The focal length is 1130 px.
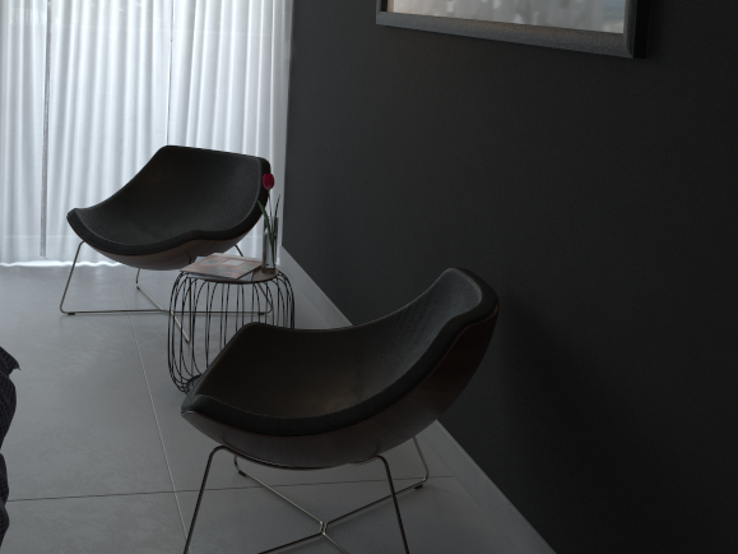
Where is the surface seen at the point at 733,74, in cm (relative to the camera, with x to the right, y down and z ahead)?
(69, -38, 212)

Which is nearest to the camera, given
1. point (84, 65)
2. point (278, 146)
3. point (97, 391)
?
point (97, 391)

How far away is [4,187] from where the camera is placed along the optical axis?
5571 mm

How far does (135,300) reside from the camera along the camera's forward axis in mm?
5191

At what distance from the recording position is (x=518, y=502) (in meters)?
3.15

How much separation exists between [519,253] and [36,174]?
10.8 feet

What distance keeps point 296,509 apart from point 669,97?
1620mm

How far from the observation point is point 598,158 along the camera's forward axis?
2.64 meters

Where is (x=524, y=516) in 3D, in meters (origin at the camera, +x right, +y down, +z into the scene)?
(0.41, 0.62, 3.11)

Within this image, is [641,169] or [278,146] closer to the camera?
[641,169]

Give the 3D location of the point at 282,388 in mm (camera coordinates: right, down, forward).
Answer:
(-247, 311, 3273)

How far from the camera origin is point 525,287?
120 inches

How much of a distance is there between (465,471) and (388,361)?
0.45m

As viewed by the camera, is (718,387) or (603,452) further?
(603,452)

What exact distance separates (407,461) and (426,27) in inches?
54.5

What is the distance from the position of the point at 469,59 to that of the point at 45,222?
300 cm

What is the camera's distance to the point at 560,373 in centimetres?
288

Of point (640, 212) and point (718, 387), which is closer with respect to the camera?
point (718, 387)

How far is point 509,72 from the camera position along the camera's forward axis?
10.2ft

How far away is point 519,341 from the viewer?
10.2ft

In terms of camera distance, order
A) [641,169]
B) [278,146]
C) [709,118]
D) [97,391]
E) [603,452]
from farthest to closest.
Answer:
1. [278,146]
2. [97,391]
3. [603,452]
4. [641,169]
5. [709,118]

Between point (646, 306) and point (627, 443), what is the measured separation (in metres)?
0.32

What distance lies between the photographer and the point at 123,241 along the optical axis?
16.2 feet
